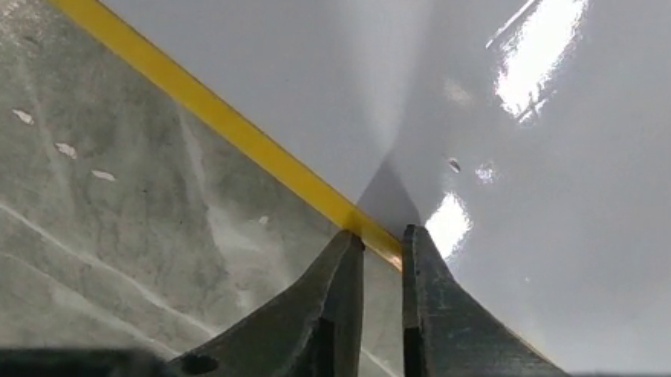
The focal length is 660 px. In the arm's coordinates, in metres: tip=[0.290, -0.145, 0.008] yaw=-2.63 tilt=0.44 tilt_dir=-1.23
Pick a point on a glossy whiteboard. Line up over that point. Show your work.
Glossy whiteboard: pixel (633, 28)
Spot straight below the gripper: (381, 228)
Gap right in the image ≈ 0.052 m
Gap up in the image ≈ 0.048 m
Image right, in the arm's axes = (cos(yaw), sin(yaw)) = (cos(-2.63), sin(-2.63)) = (-0.872, -0.490)
Image up, in the arm's axes = (-sin(yaw), cos(yaw)) = (0.490, -0.872)
Move = gap right × image right + gap up × image up = 0.052 × (-0.872, -0.490) + 0.048 × (0.490, -0.872) = (-0.022, -0.067) m
Target = tip + move = (0.290, -0.145) + (-0.022, -0.067) = (0.268, -0.212) m
Length of the move = √((-0.022)² + (-0.067)²) = 0.071 m
Lined up before the move (within 0.02 m)? 0.071 ≥ 0.02, so no
